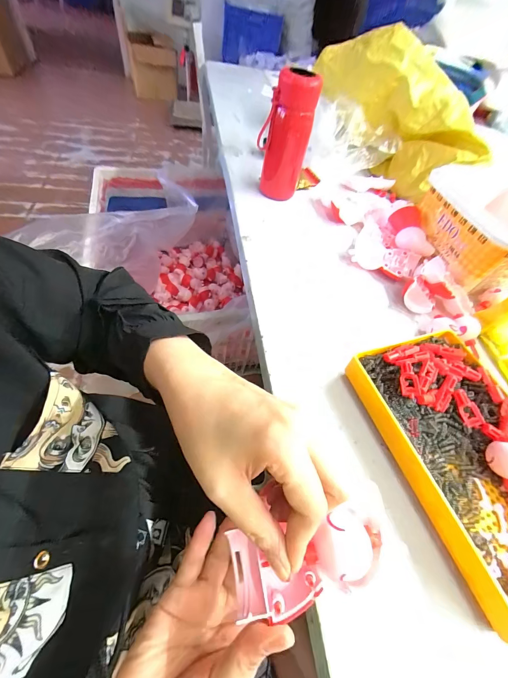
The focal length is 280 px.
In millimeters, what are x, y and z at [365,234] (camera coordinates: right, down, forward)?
(196, -184, 490)

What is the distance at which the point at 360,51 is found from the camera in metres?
0.58

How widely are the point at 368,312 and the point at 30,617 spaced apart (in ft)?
1.65

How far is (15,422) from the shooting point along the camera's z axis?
0.693 ft

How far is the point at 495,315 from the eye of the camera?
385mm

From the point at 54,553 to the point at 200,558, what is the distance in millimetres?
129

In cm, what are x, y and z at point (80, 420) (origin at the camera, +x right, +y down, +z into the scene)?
(-15.6, 7.3, 25.0)

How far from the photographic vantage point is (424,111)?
22.02 inches

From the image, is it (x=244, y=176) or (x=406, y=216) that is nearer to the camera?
(x=406, y=216)

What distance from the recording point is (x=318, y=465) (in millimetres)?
158

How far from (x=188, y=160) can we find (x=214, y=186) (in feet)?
3.60

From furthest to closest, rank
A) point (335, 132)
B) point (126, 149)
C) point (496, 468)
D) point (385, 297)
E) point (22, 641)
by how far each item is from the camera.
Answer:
point (126, 149)
point (335, 132)
point (385, 297)
point (496, 468)
point (22, 641)

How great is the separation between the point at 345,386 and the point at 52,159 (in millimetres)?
2703

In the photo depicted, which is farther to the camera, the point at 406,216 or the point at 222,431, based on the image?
the point at 406,216

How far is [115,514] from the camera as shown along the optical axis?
26.8 centimetres

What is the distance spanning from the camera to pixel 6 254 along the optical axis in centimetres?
22.3

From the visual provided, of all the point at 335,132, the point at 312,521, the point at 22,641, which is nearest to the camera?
the point at 312,521

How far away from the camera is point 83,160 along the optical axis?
218.7 centimetres

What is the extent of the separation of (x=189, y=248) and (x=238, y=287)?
0.39 meters

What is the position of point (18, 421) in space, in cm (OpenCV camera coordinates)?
(-17.9, 6.3, 21.2)

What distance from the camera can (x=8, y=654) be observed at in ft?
0.56

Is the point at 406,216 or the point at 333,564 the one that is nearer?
the point at 333,564

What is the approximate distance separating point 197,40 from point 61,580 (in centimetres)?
161.3
